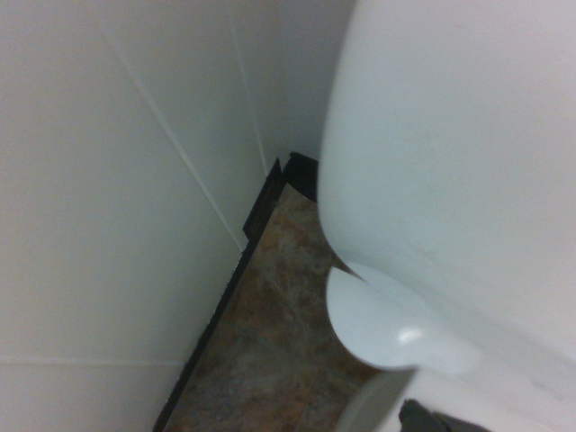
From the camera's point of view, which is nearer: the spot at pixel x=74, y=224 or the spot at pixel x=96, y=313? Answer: The spot at pixel x=74, y=224
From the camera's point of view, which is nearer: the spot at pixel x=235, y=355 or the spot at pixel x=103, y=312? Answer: The spot at pixel x=103, y=312
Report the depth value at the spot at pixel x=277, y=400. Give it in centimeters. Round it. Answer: Roughly 85 centimetres
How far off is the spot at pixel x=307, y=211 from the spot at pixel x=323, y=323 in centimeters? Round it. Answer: Roughly 19 centimetres
